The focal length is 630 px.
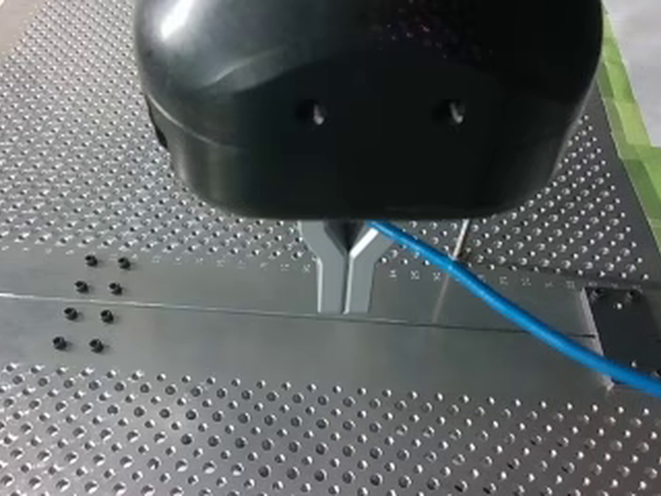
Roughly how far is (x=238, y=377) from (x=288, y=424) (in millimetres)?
57

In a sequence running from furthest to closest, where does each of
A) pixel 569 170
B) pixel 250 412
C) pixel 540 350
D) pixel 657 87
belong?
pixel 657 87
pixel 569 170
pixel 540 350
pixel 250 412

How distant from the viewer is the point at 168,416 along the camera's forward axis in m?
0.47

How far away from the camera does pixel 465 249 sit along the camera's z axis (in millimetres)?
604

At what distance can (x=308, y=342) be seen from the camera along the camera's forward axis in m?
0.52

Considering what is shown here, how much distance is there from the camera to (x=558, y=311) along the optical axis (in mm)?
561

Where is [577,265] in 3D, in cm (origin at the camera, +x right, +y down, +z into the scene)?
(22.9, 1.7, 59.9)

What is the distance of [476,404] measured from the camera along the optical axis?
1.620 feet

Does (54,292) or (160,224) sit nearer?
(54,292)

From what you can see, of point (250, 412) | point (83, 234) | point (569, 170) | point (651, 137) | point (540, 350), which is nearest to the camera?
point (250, 412)

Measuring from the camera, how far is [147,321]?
526 millimetres

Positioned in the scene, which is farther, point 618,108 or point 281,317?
point 618,108

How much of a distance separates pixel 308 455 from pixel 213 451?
70 millimetres

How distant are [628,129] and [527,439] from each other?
1.418ft

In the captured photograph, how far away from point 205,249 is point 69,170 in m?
0.19

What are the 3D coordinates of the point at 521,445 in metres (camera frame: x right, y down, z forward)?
(0.142, 0.147, 0.472)

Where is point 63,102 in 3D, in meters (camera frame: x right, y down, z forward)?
(-0.311, -0.169, 0.723)

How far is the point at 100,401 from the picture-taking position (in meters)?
0.47

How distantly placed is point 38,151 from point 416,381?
0.46 meters

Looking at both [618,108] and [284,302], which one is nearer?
[284,302]

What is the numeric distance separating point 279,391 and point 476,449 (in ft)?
0.50

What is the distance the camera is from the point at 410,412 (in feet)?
1.59

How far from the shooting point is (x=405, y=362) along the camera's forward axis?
1.687ft
